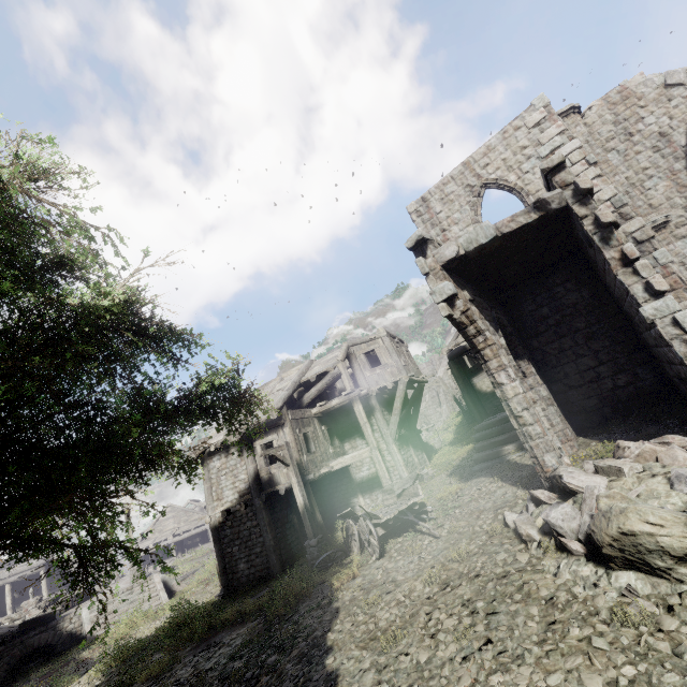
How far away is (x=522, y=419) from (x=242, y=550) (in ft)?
42.3

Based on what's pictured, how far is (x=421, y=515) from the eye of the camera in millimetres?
10508

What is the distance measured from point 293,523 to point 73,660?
40.5 ft

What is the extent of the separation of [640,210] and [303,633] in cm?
1483

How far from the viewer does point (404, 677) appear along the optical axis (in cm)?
467

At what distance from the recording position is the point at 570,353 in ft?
37.7

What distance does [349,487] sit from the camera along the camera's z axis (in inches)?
716

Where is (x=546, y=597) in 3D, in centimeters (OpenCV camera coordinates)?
(285, 356, 482)

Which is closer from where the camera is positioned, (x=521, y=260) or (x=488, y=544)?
(x=488, y=544)

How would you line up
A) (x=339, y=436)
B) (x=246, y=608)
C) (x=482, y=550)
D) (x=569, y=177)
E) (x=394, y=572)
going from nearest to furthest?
(x=482, y=550) → (x=569, y=177) → (x=394, y=572) → (x=246, y=608) → (x=339, y=436)

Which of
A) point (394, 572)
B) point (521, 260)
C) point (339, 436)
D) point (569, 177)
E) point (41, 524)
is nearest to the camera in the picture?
point (41, 524)

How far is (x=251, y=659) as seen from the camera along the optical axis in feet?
24.2

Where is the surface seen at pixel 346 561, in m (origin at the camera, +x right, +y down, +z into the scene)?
(0.08, 6.87, 10.80)

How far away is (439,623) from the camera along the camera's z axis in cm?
537

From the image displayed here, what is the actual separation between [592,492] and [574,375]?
7.02 meters

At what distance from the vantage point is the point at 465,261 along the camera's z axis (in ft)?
28.2

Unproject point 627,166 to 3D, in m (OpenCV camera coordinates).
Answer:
(9.11, -5.67, 11.02)

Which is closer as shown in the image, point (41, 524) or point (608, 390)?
point (41, 524)

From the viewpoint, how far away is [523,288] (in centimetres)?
1239

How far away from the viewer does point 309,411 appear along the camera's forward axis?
17.1m

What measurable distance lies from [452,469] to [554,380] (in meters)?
6.87

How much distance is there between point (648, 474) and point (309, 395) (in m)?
13.6

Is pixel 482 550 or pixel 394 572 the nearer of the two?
pixel 482 550
